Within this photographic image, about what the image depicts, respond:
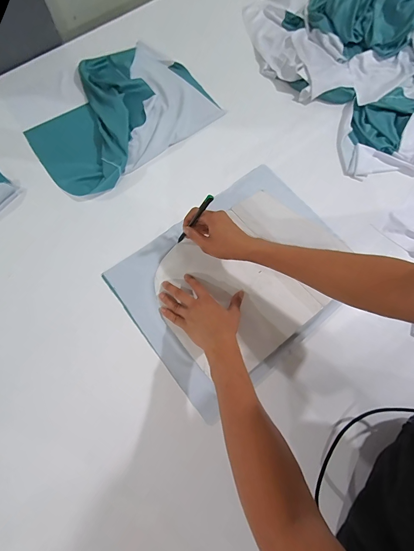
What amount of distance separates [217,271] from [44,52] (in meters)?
0.78

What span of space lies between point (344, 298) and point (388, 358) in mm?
224

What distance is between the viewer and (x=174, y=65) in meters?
0.78

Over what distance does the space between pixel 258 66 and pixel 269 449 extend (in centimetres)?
89.2

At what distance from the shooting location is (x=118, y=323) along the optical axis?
2.058 feet

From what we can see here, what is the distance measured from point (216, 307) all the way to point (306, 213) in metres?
0.31

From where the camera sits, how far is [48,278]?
60.6 centimetres

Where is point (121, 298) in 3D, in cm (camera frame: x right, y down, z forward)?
(-16.7, 4.6, 56.9)

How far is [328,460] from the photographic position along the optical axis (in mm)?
485

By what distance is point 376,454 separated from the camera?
19.36 inches

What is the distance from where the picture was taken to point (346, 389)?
52.7 centimetres

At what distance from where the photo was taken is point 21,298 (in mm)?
579

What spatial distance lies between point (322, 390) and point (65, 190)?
0.67 m

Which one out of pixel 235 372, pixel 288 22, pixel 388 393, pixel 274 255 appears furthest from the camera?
pixel 288 22

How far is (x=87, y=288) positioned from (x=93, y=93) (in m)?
0.48

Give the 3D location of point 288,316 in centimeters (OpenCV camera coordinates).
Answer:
(15.7, 7.8, 55.8)

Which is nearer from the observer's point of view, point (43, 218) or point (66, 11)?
point (43, 218)

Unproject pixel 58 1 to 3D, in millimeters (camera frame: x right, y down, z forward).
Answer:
(-453, -835, 882)

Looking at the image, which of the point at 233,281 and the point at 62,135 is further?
the point at 62,135

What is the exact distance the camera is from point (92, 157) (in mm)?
681

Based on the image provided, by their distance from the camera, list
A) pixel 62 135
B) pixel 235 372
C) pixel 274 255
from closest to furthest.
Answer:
pixel 235 372
pixel 274 255
pixel 62 135

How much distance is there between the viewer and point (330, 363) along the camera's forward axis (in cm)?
54.1
